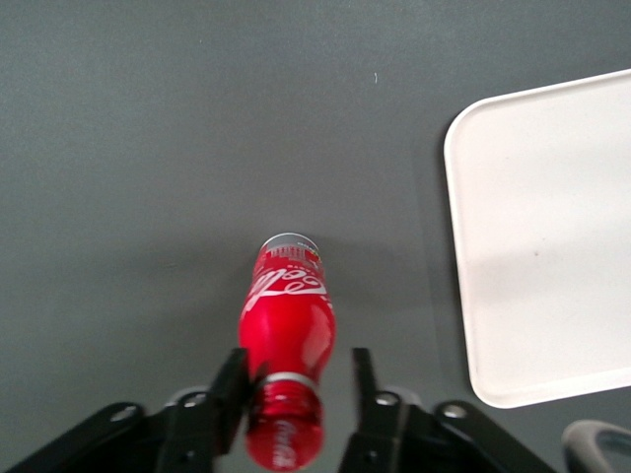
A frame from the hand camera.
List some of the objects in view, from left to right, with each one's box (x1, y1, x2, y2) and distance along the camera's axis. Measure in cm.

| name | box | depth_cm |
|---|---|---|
| red coca-cola bottle | [239, 234, 335, 471] | 15.7 |
| white plastic tray | [445, 70, 631, 408] | 29.4 |

